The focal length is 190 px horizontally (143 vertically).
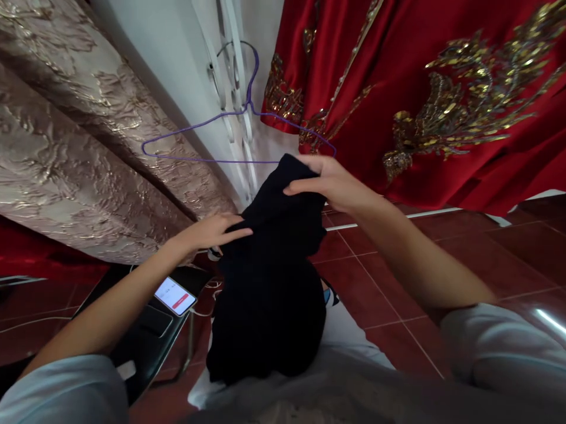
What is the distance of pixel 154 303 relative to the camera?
0.529 metres

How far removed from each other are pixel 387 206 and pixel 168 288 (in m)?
0.679

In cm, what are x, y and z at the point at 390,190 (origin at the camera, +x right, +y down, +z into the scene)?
(20.4, -5.6, 40.4)

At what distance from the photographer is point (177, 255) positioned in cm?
29.3

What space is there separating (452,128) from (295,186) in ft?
0.829

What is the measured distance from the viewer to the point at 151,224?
1.434ft

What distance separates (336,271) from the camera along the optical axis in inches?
45.22

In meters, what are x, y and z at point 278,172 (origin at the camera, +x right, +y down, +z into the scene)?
(-0.008, -0.061, 0.221)

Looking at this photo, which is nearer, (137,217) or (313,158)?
(313,158)

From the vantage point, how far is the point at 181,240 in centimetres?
30.6

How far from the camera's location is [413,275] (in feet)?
0.888

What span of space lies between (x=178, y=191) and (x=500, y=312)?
64.9 centimetres

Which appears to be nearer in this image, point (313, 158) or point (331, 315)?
point (313, 158)

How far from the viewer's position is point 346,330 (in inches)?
16.15

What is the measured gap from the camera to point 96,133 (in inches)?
12.55

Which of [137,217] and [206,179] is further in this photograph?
[206,179]

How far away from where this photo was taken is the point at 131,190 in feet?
1.207

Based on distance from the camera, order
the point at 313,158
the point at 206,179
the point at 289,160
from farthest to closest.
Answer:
1. the point at 206,179
2. the point at 313,158
3. the point at 289,160

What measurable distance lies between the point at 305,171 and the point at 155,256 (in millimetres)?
294

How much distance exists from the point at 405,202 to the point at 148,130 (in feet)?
1.830

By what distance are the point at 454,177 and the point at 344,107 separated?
249 millimetres

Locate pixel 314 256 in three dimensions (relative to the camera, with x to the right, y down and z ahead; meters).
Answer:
(0.161, 0.327, 1.074)

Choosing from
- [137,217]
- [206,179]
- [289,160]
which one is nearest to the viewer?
[289,160]
